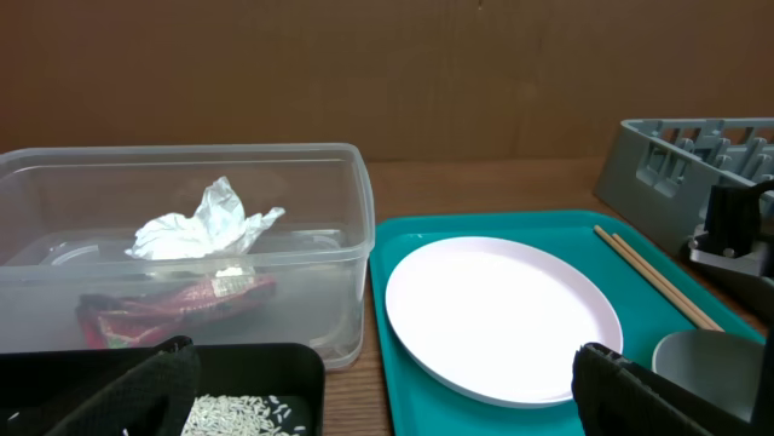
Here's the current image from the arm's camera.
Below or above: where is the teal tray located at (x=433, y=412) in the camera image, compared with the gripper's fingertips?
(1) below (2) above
(1) below
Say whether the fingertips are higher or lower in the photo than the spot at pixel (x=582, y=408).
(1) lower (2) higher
(2) higher
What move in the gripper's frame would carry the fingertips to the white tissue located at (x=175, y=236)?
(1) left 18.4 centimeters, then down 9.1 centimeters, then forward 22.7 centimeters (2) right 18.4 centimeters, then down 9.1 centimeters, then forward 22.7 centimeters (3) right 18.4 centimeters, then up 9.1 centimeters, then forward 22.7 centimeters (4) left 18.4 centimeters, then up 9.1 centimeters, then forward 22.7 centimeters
(1) left 18.4 centimeters, then down 9.1 centimeters, then forward 22.7 centimeters
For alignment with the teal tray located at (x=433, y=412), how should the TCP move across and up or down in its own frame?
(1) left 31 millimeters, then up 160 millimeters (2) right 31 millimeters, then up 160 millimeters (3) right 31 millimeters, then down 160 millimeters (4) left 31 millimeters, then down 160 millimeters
(3) right 31 millimeters, then down 160 millimeters
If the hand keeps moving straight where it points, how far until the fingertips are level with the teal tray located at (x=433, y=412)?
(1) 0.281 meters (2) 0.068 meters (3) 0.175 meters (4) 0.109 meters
(4) 0.109 meters
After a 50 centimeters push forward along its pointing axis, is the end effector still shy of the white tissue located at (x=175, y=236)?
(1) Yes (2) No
(2) No
